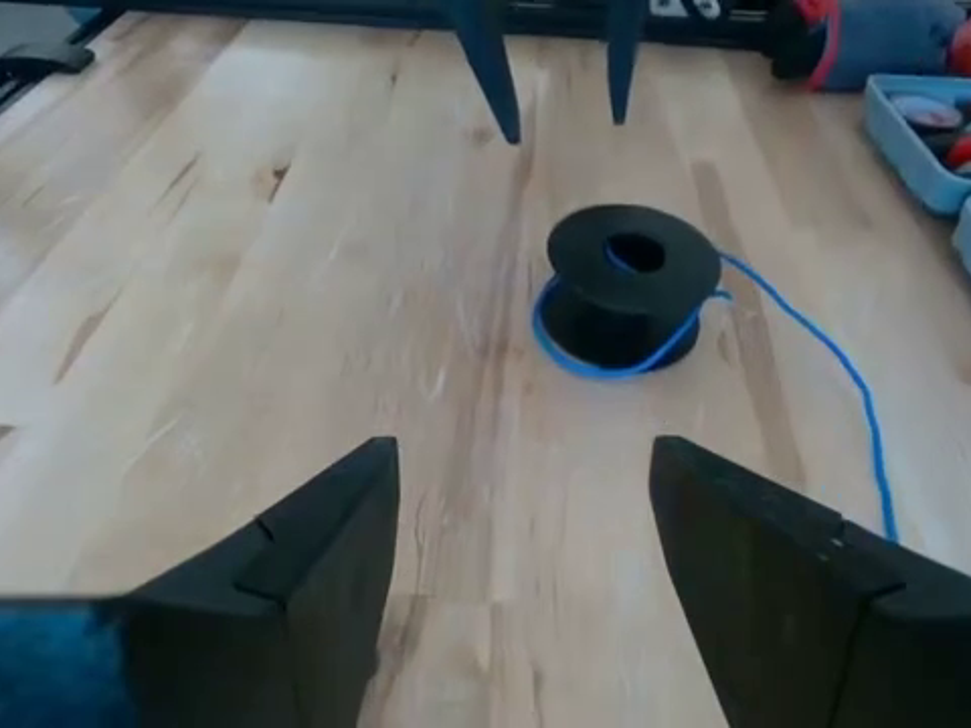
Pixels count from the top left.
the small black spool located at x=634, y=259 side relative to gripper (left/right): Right.
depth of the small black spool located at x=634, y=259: 26.6 cm.
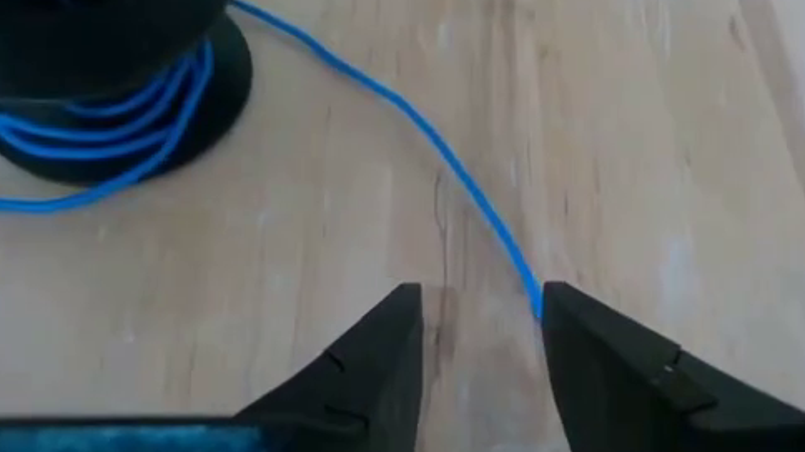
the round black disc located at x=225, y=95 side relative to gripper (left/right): Left.
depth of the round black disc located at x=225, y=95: 14.3 cm.
